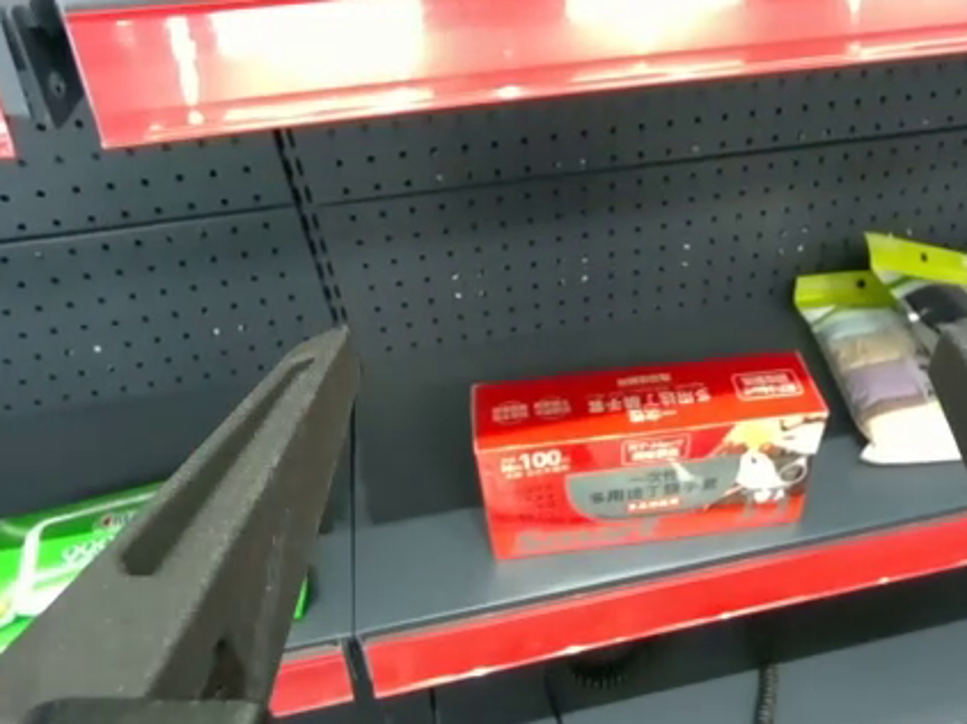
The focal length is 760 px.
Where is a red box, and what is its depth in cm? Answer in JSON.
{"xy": [656, 452], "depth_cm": 51.1}
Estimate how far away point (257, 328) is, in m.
0.702
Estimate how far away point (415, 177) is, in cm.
63.7
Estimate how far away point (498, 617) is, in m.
0.546
